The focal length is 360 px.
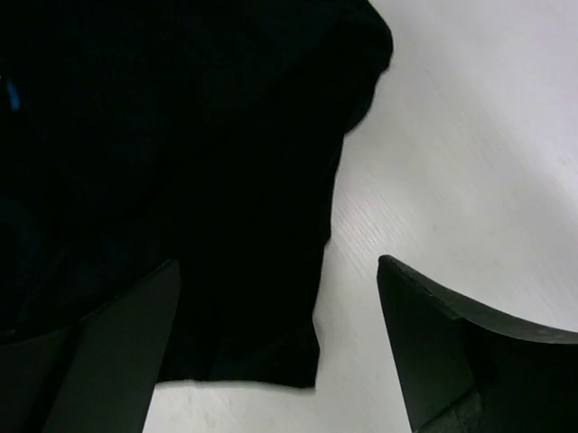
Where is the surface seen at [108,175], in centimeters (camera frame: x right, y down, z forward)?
(-10.5, -2.5, 20.4)

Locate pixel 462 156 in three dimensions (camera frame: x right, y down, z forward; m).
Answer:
(0.113, -0.041, 0.232)

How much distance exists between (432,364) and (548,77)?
232 mm

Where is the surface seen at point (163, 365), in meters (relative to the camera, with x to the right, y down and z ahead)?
(-0.077, 0.089, 0.216)

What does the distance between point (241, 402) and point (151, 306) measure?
0.153 meters

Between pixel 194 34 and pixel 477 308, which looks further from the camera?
pixel 194 34

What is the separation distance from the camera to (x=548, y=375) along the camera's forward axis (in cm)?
5.1

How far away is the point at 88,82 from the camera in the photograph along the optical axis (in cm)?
20.2

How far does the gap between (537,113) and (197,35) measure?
0.223 metres

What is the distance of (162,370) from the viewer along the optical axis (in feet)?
0.708

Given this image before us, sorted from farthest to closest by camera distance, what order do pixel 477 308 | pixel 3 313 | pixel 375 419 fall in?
pixel 375 419 > pixel 3 313 > pixel 477 308

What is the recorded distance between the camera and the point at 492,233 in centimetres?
23.3

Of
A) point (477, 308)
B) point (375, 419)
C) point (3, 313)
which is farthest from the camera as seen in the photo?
point (375, 419)

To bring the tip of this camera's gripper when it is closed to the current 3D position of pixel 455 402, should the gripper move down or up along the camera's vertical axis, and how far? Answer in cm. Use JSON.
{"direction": "down", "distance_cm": 2.2}

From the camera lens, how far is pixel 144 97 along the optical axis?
0.676 ft

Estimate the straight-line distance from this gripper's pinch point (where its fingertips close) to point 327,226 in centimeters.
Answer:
8.7

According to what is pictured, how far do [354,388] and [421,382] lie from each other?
0.151m

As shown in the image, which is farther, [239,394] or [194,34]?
[239,394]

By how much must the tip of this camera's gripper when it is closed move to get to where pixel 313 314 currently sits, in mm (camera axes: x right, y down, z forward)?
(20, 44, 86)

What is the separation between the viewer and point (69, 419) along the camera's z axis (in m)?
0.076

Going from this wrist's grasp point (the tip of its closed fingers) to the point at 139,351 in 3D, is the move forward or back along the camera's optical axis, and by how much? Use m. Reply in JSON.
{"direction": "back", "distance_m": 0.041}

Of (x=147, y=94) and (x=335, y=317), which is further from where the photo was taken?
(x=335, y=317)

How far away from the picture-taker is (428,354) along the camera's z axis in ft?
0.311

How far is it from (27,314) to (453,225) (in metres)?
0.263

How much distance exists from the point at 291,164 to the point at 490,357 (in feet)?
0.551

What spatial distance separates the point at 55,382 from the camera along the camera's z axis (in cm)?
7.1

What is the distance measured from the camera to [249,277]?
21.7cm
